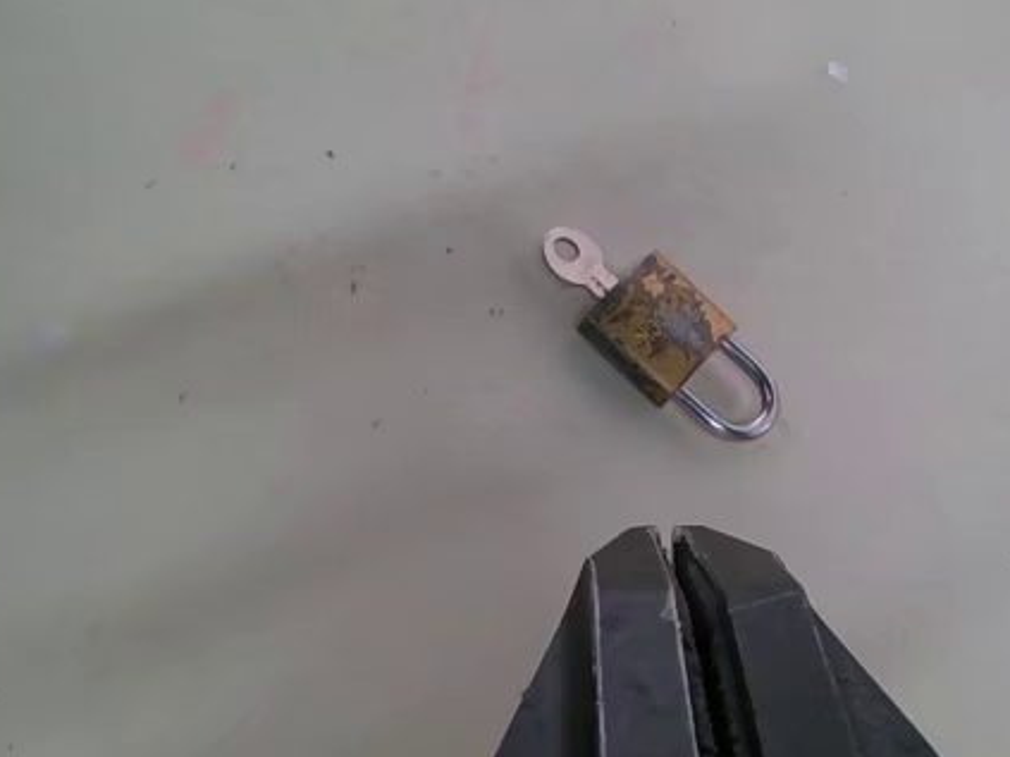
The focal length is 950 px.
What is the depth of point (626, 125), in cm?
19.8
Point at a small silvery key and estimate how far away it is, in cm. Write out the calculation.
Position in the image: (576, 261)
Endpoints: (548, 232), (607, 291)
Apparent size = √((607 − 548)² + (291 − 232)²) = 83 px
True size ≈ 1.6 cm
Distance = focal length × true size / apparent size = 950 × 1.6 / 83 = 18.3 cm
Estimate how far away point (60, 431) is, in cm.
14.2
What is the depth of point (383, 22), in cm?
18.9
